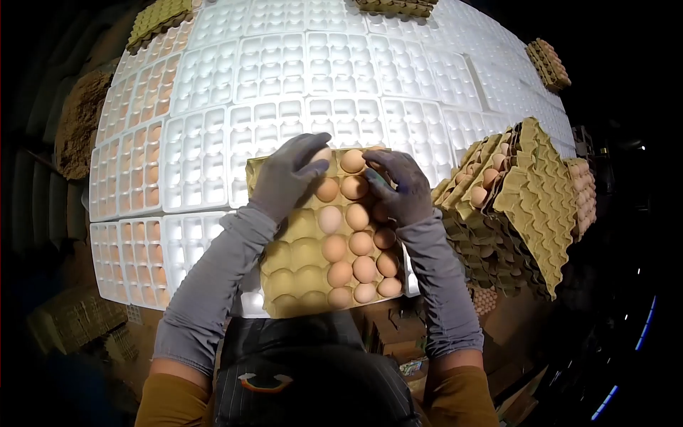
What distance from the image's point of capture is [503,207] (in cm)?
26.3

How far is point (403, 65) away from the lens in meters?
0.502

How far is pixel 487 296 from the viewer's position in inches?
50.98

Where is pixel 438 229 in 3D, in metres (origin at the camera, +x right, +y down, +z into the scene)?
(0.152, 0.027, 0.285)

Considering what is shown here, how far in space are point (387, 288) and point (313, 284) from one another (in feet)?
0.454

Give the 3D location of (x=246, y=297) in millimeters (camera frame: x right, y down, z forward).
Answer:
(-208, 214, 474)

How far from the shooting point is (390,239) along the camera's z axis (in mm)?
377

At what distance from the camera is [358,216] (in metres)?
0.376

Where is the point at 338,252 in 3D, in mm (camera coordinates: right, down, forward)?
(11, 72, 371)

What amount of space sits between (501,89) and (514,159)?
55.8 cm

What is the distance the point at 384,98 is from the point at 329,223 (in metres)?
0.350

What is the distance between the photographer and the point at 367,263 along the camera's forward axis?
0.378 m

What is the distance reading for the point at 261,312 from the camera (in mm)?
436

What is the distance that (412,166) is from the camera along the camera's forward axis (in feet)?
0.917

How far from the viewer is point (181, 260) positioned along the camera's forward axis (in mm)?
433
